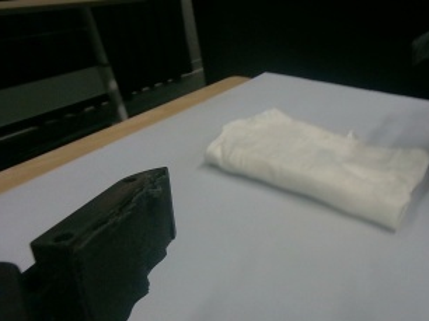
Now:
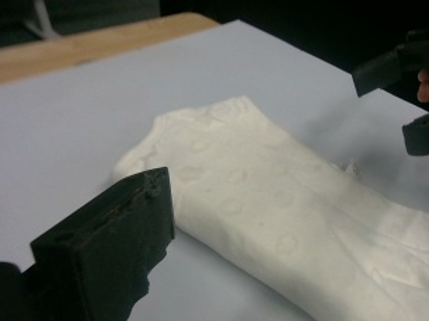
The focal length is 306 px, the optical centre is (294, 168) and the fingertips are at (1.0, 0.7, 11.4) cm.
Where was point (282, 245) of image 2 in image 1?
[304, 167]
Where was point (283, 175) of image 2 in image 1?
[304, 142]
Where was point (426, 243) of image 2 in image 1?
[404, 163]
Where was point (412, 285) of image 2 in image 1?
[392, 181]
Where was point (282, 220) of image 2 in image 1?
[304, 159]
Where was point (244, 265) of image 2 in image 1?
[284, 184]
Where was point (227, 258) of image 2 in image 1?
[274, 183]
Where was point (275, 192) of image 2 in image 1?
[299, 149]
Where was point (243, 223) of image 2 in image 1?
[281, 161]
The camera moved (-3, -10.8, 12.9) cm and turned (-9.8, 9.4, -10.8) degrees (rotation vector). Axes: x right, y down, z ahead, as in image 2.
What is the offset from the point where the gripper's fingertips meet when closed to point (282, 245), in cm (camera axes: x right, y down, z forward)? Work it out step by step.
Same point in image 1: (304, 167)
Lens distortion: small
Corrected for the turn = (304, 167) rotated by (9.8, -9.4, 10.8) degrees = (259, 111)
Parallax in y = 111 − 245 = -134 px
Pixels from centre = 111 − 168 = -57 px
Depth = (focal length × move down − pixels from centre × move ahead) / parallax = (306 × (-10.8) − (-57) × 12.9) / (-134) = (-3304.8 − (-735.3)) / (-134) = -2569.5 / (-134) = 19.2 cm
Right of the camera = (x − centre x) × depth / focal length = (282 − 294) × 19.2 / 306 = -0.8 cm
Down from the camera = (y − centre y) × depth / focal length = (245 − 168) × 19.2 / 306 = 4.8 cm
Offset = (right, down, depth) − fingertips = (-0.8, 4.8, 19.2) − (1.0, 0.7, 11.4) = (-1.8, 4.1, 7.8) cm
Between the fingers? no
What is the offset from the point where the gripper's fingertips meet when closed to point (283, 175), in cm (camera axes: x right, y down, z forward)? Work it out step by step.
Same point in image 1: (304, 142)
Lens distortion: small
Corrected for the turn = (304, 142) rotated by (9.8, -9.4, 10.8) degrees = (263, 85)
Parallax in y = 85 − 175 = -90 px
Pixels from centre = 85 − 168 = -83 px
Depth = (focal length × move down − pixels from centre × move ahead) / parallax = (306 × (-10.8) − (-83) × 12.9) / (-90) = (-3304.8 − (-1070.7)) / (-90) = -2234.1 / (-90) = 24.8 cm
Right of the camera = (x − centre x) × depth / focal length = (283 − 294) × 24.8 / 306 = -0.9 cm
Down from the camera = (y − centre y) × depth / focal length = (175 − 168) × 24.8 / 306 = 0.6 cm
Offset = (right, down, depth) − fingertips = (-0.9, 0.6, 24.8) − (1.0, 0.7, 11.4) = (-1.9, -0.1, 13.4) cm
Between the fingers? no
